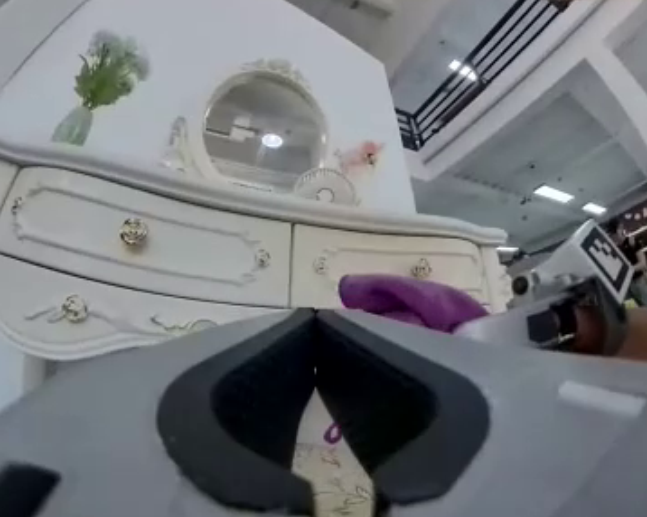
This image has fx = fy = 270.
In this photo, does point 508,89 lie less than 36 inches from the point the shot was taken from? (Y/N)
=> N
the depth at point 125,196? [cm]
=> I'd say 28 centimetres.
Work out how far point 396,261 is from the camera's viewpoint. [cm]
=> It's roughly 44 centimetres from the lens.
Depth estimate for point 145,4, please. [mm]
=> I'd say 755 millimetres.
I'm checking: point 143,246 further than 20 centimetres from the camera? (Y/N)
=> Y
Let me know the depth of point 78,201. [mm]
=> It's roughly 252 millimetres from the lens.
